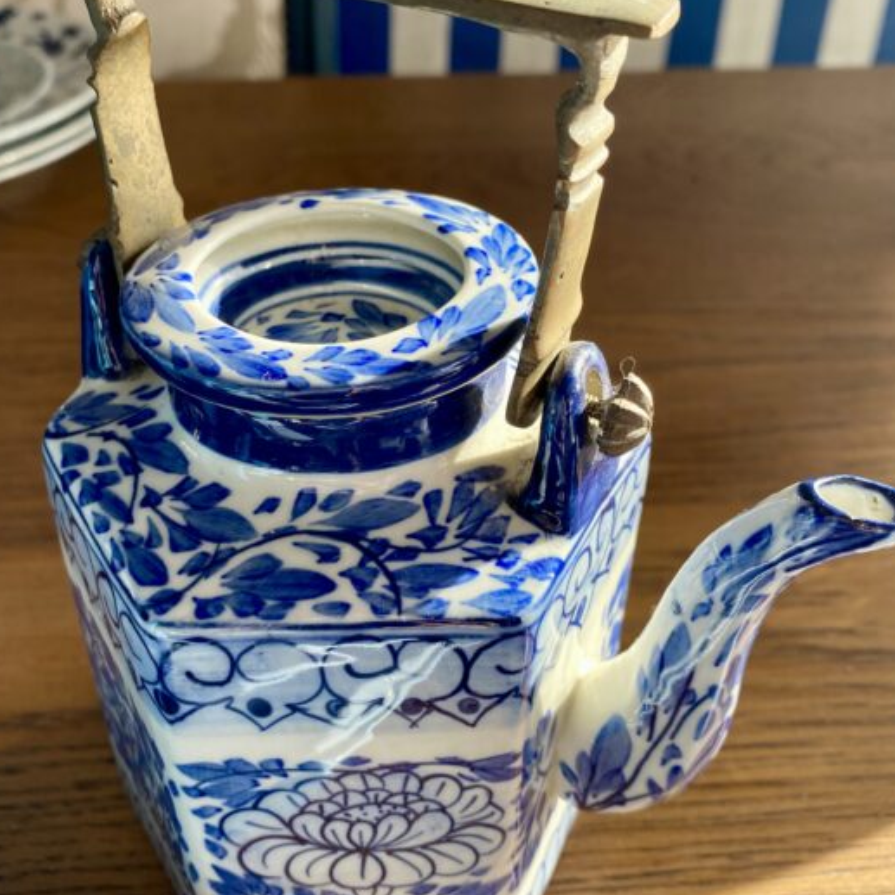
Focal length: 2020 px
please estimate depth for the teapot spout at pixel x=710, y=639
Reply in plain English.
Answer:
From where the picture was taken, the teapot spout at pixel x=710, y=639 is about 45.3 cm away.
